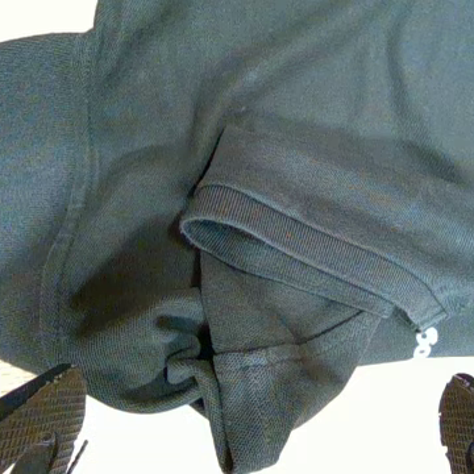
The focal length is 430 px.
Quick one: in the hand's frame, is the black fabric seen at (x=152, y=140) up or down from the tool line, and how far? Up: 2.6 cm
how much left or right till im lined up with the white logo Right: 8.8 cm
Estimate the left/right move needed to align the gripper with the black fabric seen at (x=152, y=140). Left: 5.2 cm
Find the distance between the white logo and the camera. 23.3 cm
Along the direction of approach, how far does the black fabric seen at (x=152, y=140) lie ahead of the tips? 12.6 cm
